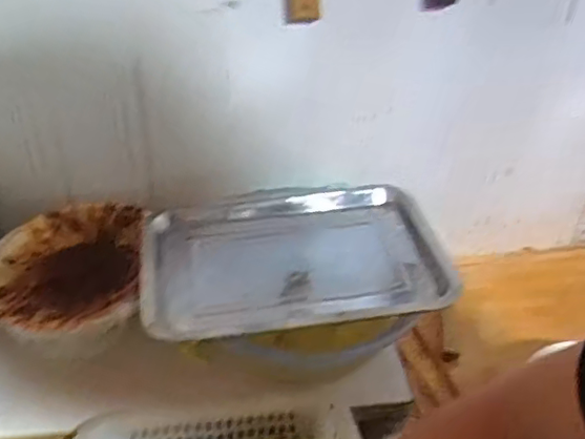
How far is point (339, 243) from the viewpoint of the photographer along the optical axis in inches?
27.11

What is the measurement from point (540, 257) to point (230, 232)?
49.5cm

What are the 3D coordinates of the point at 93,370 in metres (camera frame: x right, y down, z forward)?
(-0.196, 0.149, 0.617)

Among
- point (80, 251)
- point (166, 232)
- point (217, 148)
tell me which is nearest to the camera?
point (166, 232)

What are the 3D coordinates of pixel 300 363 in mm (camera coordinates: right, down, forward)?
(8, 136, 592)

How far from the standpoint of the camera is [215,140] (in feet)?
2.754

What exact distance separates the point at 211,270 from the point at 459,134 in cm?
39.9

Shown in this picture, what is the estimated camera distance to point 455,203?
891mm

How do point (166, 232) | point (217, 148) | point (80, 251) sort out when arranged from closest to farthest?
point (166, 232) → point (80, 251) → point (217, 148)

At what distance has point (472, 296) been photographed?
856 mm

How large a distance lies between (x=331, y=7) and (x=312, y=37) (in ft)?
0.183

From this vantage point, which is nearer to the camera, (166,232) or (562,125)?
(166,232)

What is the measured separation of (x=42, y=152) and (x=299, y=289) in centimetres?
39.1

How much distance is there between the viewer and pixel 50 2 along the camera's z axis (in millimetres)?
706

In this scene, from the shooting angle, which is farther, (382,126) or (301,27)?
(382,126)

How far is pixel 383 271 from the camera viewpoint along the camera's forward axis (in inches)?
25.64

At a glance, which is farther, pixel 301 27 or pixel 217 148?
pixel 217 148

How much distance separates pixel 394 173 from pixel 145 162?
33.8 cm

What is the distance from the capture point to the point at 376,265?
658 mm

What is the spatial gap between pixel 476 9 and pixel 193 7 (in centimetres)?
31.9

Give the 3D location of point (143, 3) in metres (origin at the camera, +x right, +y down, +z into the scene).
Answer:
(-0.162, -0.235, 0.682)

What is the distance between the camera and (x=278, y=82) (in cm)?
76.4

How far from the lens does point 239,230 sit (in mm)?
698
